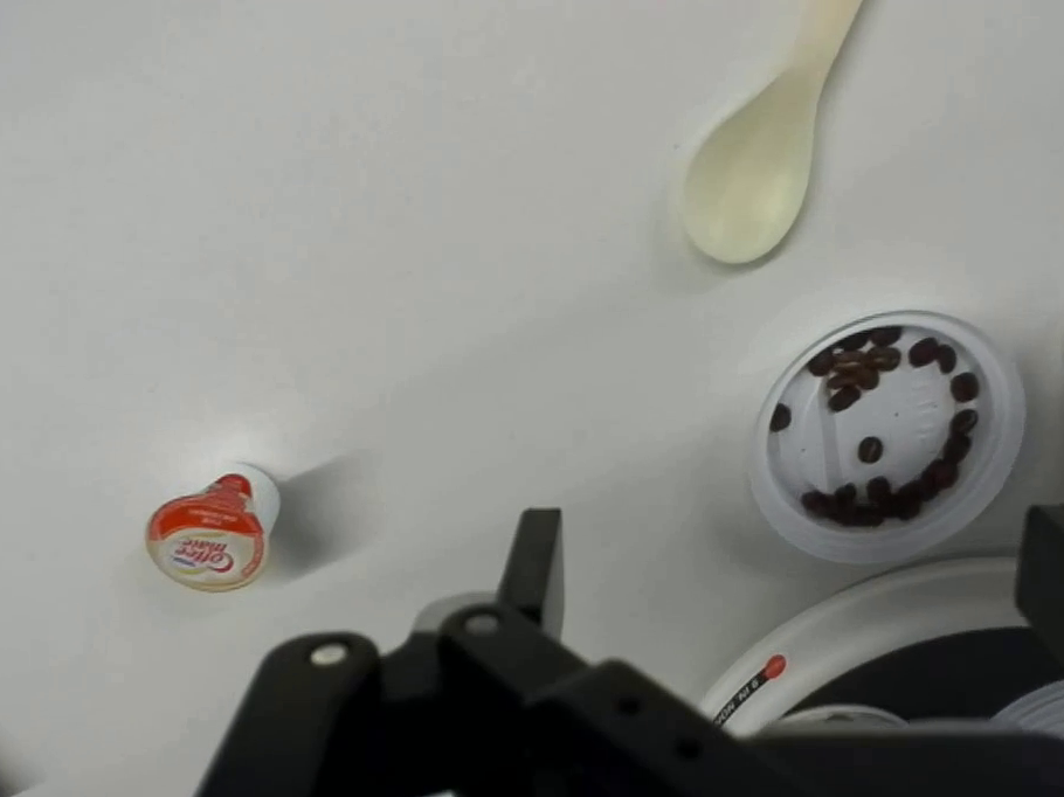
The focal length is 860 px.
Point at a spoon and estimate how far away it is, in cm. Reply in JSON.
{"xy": [753, 175], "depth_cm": 24.6}
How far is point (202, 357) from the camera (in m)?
0.260
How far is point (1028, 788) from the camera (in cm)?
8.7
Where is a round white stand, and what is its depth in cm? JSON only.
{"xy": [874, 609], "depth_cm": 30.8}
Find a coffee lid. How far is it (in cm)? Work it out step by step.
Location: (912, 417)
Edges: (772, 529), (995, 348)
Apparent size = sqrt((995 - 772)^2 + (529 - 348)^2) = 287 px
True size ≈ 9.5 cm
Distance from the camera = focal length * true size / apparent size = 860 * 9.5 / 287 = 28.5 cm
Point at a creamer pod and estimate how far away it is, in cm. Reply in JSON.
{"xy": [213, 532], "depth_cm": 25.3}
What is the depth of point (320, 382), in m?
0.268
